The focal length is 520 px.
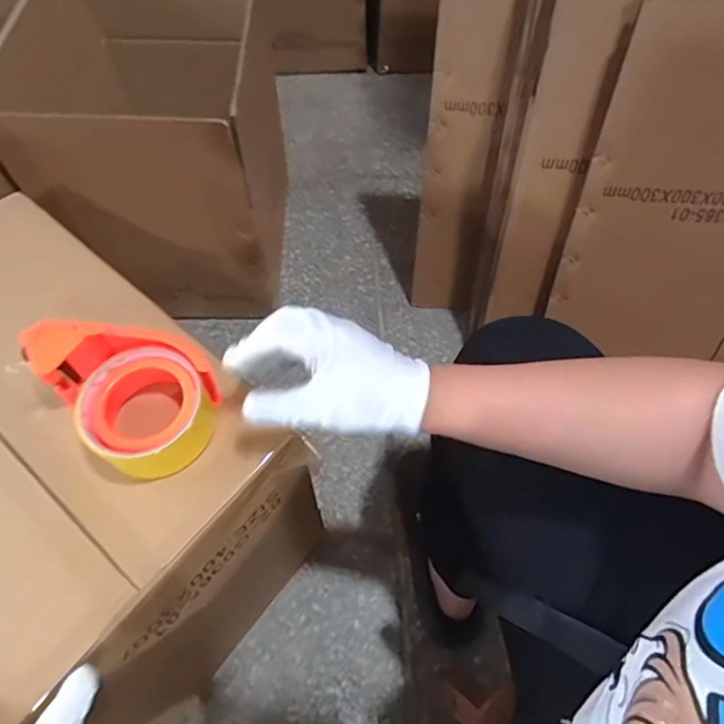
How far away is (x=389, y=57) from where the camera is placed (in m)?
1.233

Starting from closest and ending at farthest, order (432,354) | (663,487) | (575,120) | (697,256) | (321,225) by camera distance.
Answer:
1. (663,487)
2. (575,120)
3. (697,256)
4. (432,354)
5. (321,225)

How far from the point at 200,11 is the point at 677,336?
958 mm

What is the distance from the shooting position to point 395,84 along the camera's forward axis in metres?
1.256

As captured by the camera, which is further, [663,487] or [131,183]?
[131,183]

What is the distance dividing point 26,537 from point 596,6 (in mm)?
754

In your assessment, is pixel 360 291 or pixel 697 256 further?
pixel 360 291

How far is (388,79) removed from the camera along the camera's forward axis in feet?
4.159

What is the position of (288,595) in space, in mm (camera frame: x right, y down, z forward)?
(-105, 329, 784)

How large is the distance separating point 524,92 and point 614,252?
10.28 inches

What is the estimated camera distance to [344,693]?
2.405 ft

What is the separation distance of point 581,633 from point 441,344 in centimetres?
61.2

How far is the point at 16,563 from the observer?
37.2 centimetres

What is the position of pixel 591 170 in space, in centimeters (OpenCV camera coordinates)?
(30.0, -25.1, 65.4)

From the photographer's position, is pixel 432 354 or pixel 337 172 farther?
pixel 337 172

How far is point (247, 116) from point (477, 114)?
0.457 m

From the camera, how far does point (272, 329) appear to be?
368 millimetres

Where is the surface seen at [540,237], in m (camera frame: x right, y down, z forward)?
(0.258, -0.182, 0.733)

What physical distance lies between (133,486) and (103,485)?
2.2 centimetres

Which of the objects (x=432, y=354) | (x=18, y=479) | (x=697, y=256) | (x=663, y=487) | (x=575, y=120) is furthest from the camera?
(x=432, y=354)

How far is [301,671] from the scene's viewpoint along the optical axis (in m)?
0.741

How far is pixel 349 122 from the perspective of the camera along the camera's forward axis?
1.199 metres

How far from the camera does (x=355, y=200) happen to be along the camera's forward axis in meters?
1.123
